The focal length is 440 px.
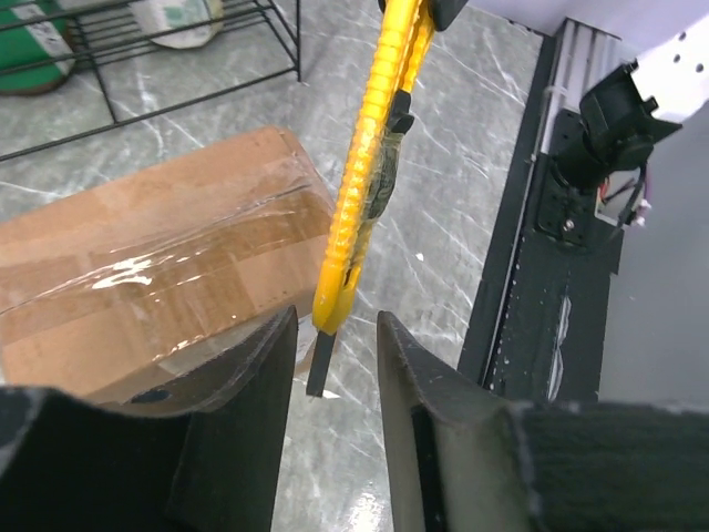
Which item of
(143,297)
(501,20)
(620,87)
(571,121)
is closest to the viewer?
(143,297)

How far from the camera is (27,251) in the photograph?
0.204 meters

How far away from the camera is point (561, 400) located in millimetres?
445

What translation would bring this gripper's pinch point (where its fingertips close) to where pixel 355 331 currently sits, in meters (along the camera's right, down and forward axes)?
(0.008, 0.046, 0.292)

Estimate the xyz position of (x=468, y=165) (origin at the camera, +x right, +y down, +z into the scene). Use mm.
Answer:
(143, -128, 538)

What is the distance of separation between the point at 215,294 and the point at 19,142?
406mm

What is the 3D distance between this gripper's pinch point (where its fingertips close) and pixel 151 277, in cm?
10.7

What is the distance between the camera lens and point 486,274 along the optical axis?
490mm

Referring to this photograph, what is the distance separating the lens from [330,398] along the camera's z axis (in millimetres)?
414

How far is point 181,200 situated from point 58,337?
85 millimetres

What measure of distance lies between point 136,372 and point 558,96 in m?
0.631

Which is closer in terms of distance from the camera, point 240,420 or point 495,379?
point 240,420

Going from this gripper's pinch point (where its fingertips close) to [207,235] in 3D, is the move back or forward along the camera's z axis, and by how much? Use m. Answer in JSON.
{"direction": "forward", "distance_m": 0.068}

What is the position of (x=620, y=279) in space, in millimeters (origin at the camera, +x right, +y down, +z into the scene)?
(318, 13, 511)

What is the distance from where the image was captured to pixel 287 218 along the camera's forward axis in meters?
0.226

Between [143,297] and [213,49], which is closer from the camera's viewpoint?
[143,297]

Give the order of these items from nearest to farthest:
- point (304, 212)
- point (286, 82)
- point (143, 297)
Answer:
1. point (143, 297)
2. point (304, 212)
3. point (286, 82)

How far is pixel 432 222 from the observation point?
1.644ft

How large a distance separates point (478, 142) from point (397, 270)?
0.706 feet

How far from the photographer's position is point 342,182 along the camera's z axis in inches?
5.19

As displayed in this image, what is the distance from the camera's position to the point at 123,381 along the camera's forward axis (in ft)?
0.630

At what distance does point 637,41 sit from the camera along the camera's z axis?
66.2 centimetres

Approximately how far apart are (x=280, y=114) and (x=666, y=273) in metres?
0.508

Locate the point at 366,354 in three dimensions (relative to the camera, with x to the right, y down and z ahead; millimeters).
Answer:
(13, 85, 435)

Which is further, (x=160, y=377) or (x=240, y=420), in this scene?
(x=160, y=377)

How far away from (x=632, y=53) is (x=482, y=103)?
0.293m

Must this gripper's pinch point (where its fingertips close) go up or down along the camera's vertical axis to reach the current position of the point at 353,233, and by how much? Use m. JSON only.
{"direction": "up", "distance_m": 0.029}
